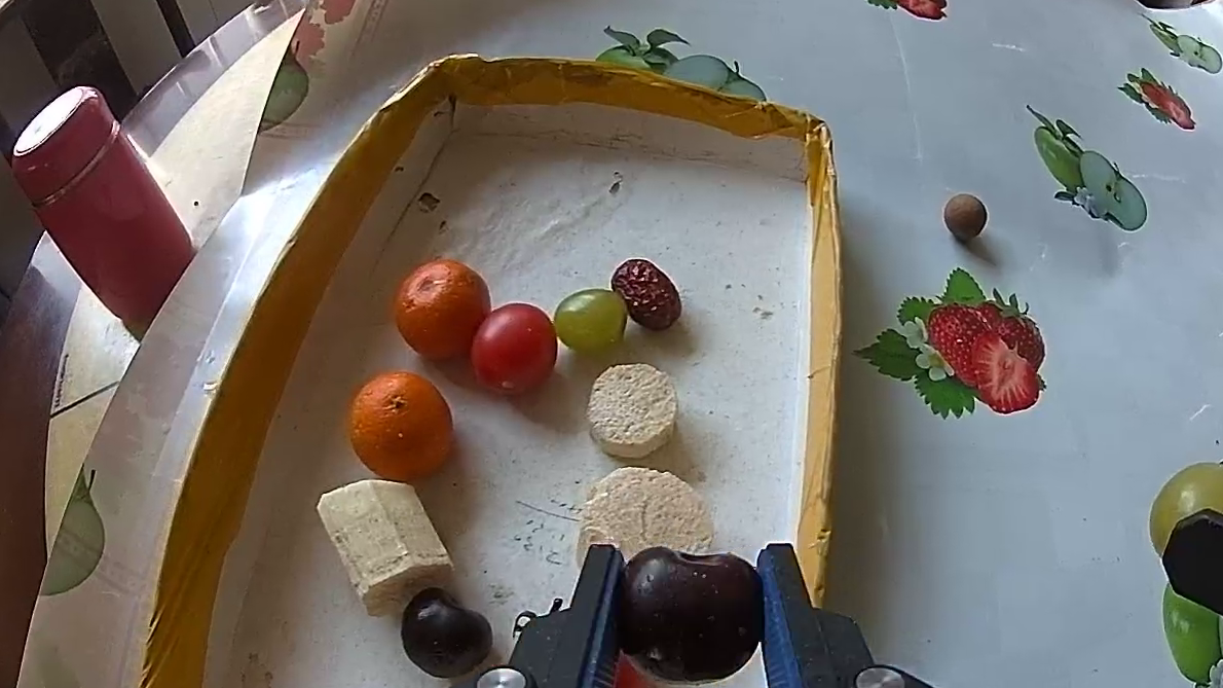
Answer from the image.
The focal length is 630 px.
Measured in 3D, the distance from the red tomato near 516,346 to the green grape near 591,318 is three centimetres.
The red tomato near 516,346 is approximately three centimetres in width.
The distance from the camera to the red tomato near 516,346 comes out to twenty-one centimetres.
